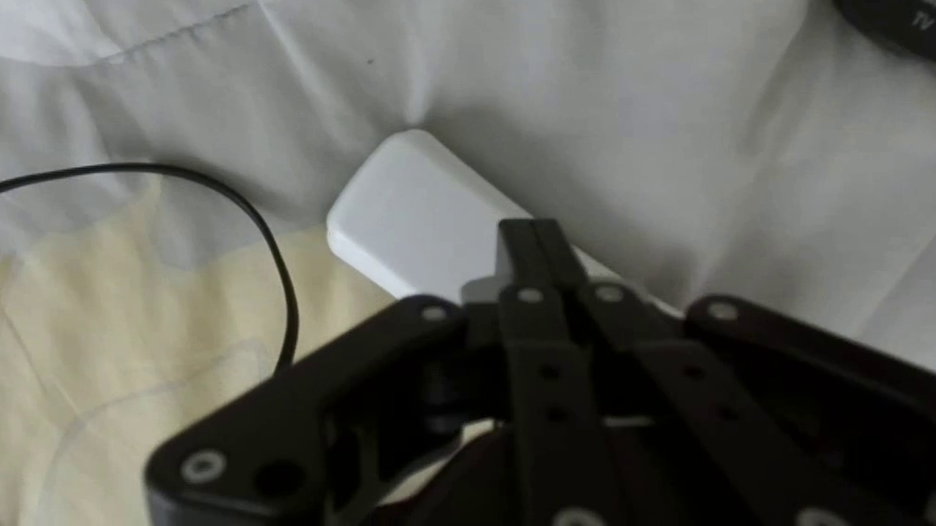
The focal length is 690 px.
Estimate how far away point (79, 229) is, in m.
0.221
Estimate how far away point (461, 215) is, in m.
0.206
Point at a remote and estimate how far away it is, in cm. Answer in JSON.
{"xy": [425, 220], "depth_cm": 20.6}
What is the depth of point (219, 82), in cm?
21.2
